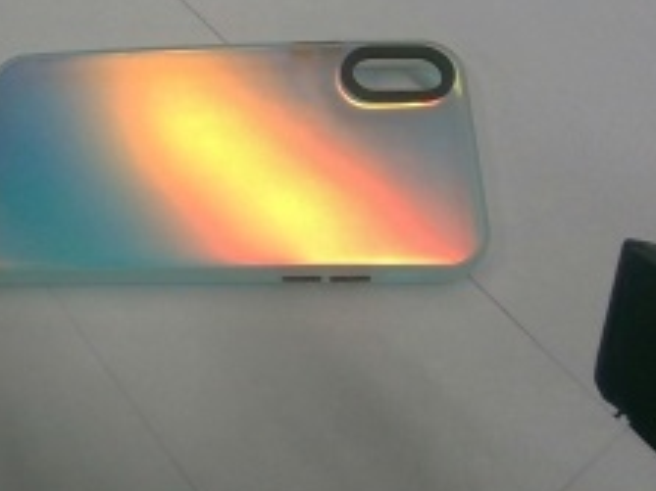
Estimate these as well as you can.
What distance is the case @ (233, 169) from the camera at? Report lengths in mm. No need to be exact. -> That's 181 millimetres.
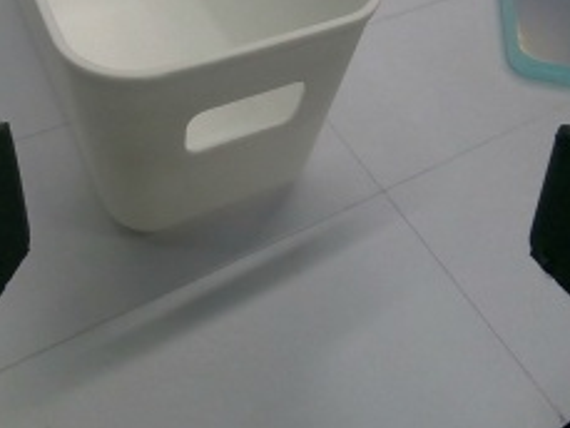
What distance is the white bin @ (202, 31) from the camera at? Report lengths in mm. No need to be exact. -> That's 270 millimetres.
